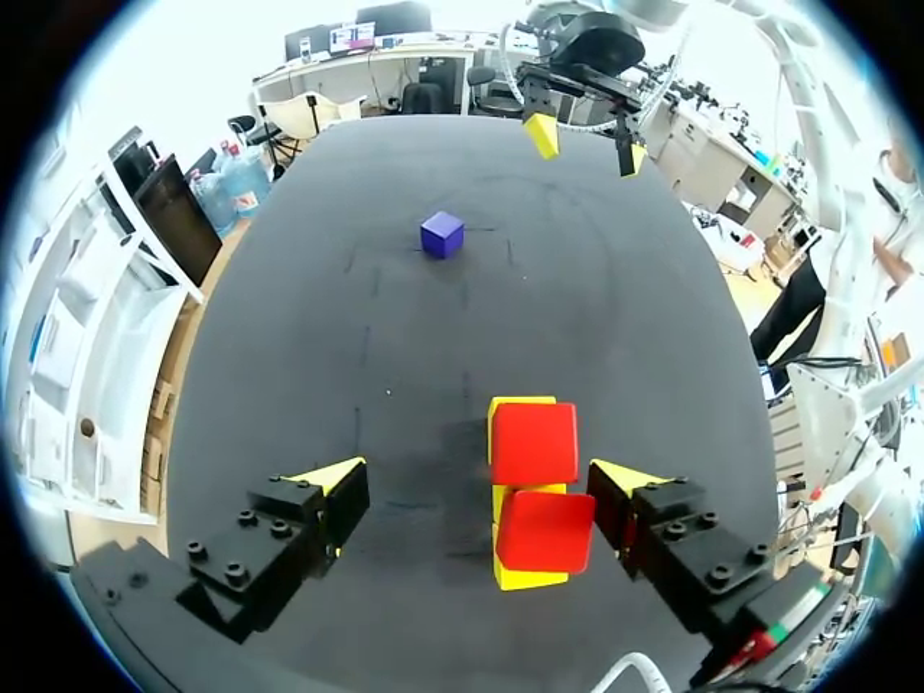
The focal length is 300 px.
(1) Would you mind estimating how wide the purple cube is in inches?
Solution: 1.7 in
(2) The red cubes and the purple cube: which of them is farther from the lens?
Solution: The purple cube
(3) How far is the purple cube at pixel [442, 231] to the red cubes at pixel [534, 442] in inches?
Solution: 8.8 in
